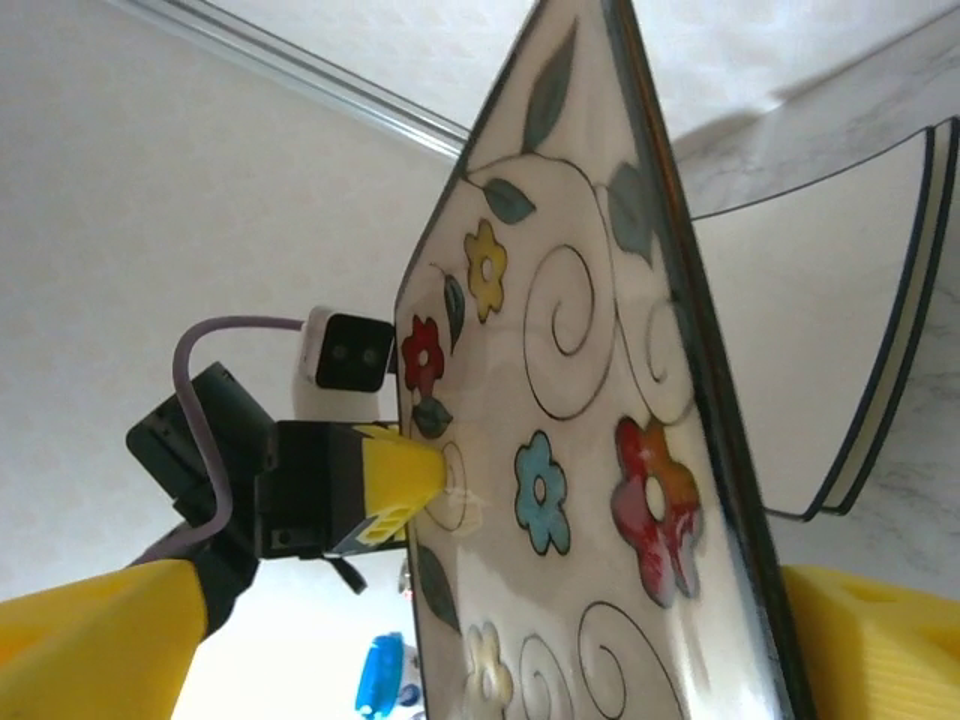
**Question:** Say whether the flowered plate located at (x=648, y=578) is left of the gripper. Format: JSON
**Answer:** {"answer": false}

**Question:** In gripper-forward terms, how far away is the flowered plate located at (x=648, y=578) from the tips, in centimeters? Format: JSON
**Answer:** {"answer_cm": 1.9}

